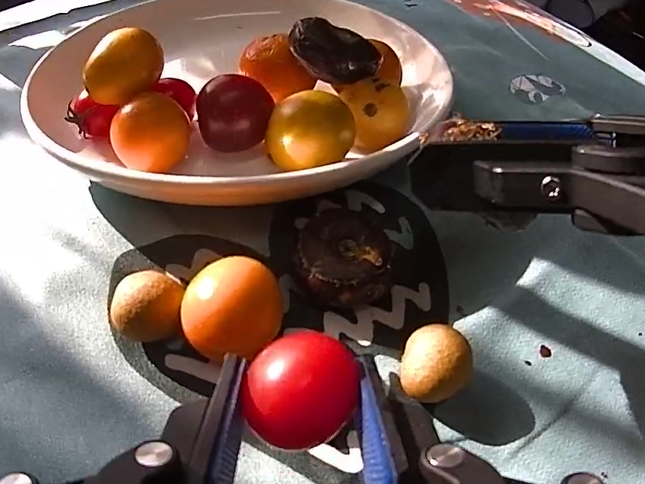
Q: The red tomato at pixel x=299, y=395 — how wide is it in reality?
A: 3.0 centimeters.
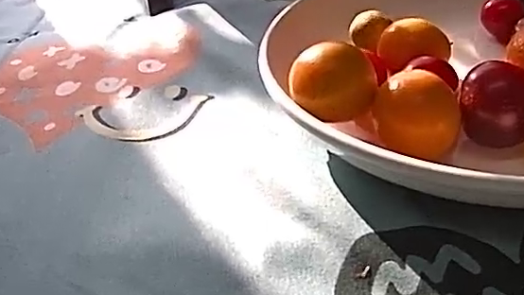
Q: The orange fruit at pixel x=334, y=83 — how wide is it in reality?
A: 3.7 centimeters.
